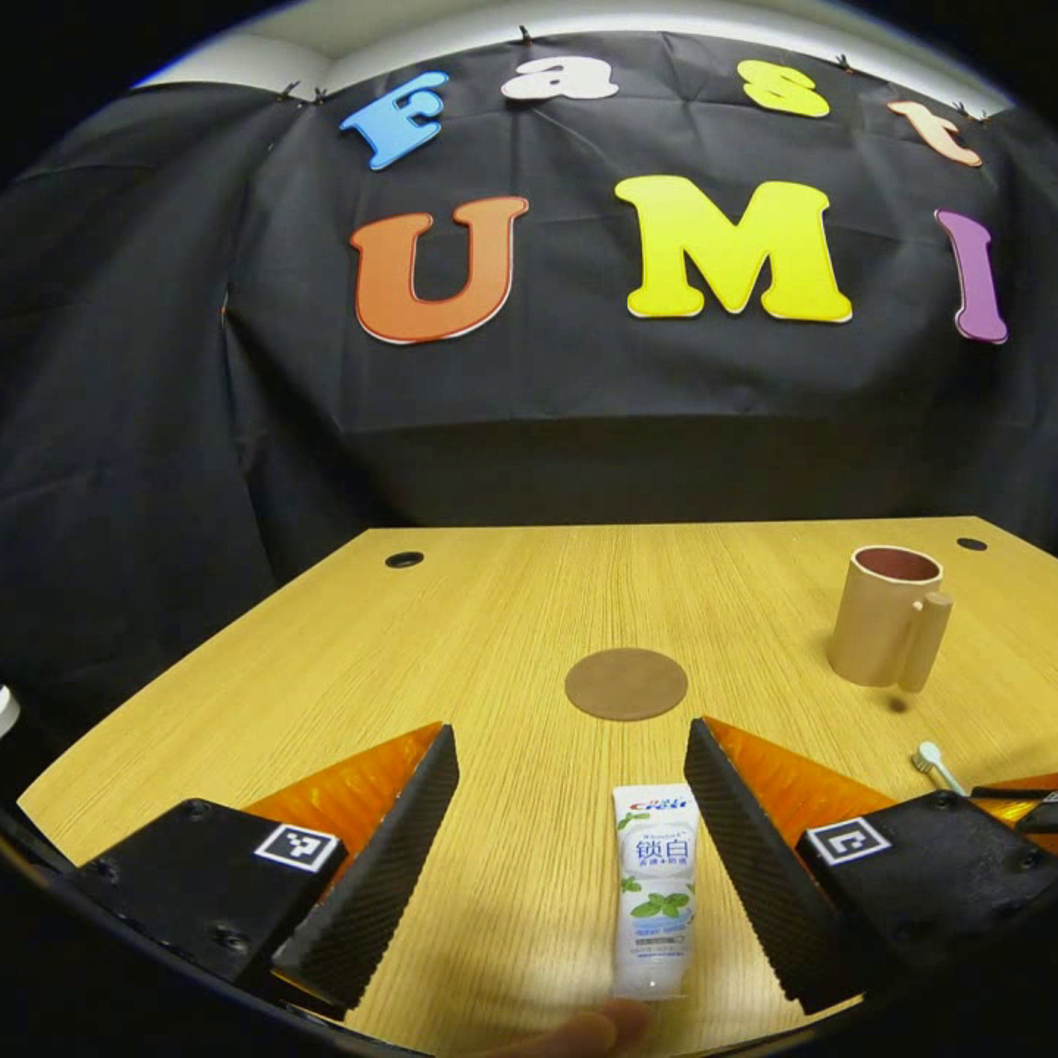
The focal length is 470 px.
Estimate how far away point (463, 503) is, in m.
0.708
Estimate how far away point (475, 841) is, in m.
0.199
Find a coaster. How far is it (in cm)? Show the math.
Position in the image: (626, 685)
Opposite edges: (563, 685), (688, 685)
Size in the image = 688 − 563 = 125 px
Actual size ≈ 9.5 cm
Depth = focal length × actual size ÷ size in the image = 470 × 9.5 ÷ 125 = 35.7 cm
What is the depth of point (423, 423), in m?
0.656
